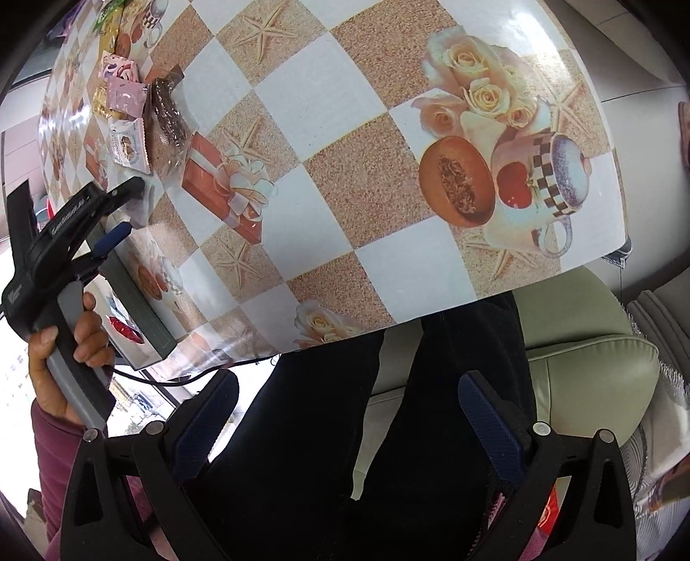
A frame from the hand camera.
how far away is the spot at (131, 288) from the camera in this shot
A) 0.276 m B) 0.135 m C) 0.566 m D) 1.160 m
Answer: A
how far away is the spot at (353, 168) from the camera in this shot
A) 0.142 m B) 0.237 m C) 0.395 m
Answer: A
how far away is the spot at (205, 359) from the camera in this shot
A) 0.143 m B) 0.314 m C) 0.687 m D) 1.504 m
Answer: B
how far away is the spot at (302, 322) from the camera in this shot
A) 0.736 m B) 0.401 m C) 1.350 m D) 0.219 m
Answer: D
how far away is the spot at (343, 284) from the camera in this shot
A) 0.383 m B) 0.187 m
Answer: B
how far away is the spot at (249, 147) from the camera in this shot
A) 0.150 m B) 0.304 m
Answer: A
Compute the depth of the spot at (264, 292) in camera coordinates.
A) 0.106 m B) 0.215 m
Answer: B
